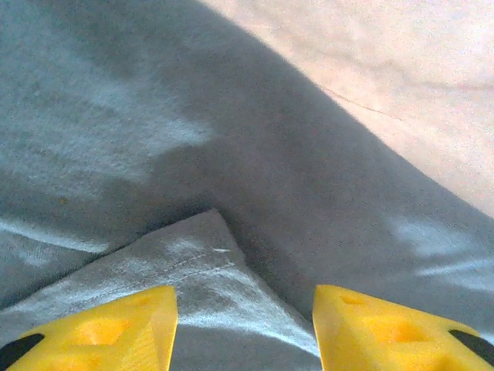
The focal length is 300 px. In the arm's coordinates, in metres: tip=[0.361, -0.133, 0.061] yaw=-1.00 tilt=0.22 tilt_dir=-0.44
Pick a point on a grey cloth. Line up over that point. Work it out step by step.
Grey cloth: pixel (235, 326)
Going straight down, the gripper lands at: (237, 273)
Offset right in the picture ≈ 0.000 m
Offset up in the picture ≈ -0.031 m
Picture right, in the arm's axes = (cos(yaw), sin(yaw)) = (cos(-1.00), sin(-1.00)) = (0.540, -0.841)
Picture up, in the arm's axes = (-sin(yaw), cos(yaw)) = (0.841, 0.540)
Move = offset right × picture right + offset up × picture up = 0.000 × (0.540, -0.841) + (-0.031) × (0.841, 0.540) = (-0.026, -0.017) m
Goal = tip + move = (0.361, -0.133) + (-0.026, -0.017) = (0.335, -0.150) m
Length of the move = √((-0.026)² + (-0.017)²) = 0.031 m
Lined up to begin with (within 0.02 m)? 0.031 ≥ 0.02, so no
